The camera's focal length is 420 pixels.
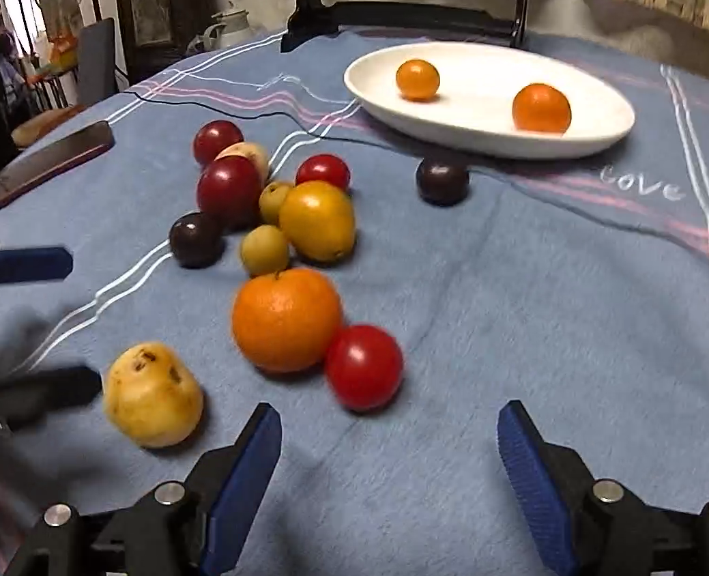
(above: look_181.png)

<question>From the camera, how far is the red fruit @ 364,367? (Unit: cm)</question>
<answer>Approximately 14.2 cm</answer>
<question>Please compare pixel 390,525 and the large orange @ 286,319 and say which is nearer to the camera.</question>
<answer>Pixel 390,525</answer>
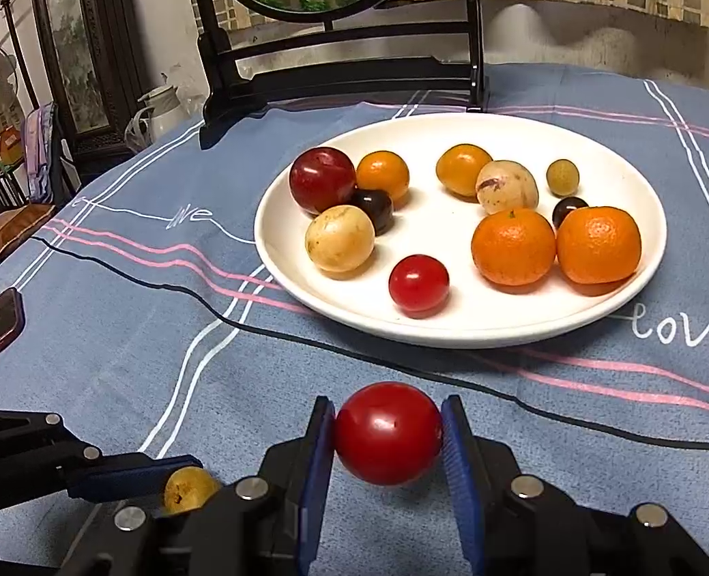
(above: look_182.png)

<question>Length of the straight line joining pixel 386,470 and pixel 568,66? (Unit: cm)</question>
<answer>Approximately 61.1 cm</answer>
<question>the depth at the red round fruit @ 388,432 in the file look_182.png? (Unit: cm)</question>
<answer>Approximately 10.6 cm</answer>
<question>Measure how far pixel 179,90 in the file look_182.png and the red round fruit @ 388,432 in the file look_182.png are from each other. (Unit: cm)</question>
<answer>Approximately 167.8 cm</answer>
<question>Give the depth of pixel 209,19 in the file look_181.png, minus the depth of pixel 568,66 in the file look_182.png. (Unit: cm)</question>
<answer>88.9 cm</answer>
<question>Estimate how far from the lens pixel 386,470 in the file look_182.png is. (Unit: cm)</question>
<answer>Approximately 10.7 cm</answer>
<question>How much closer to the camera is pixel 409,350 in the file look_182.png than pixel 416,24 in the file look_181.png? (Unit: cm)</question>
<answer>32.7 cm</answer>
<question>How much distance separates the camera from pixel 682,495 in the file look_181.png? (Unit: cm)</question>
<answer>Approximately 10.5 cm</answer>
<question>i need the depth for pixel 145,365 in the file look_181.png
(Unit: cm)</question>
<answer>Approximately 13.3 cm</answer>
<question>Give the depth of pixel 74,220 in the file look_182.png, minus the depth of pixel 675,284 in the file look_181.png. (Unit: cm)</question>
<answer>23.1 cm</answer>
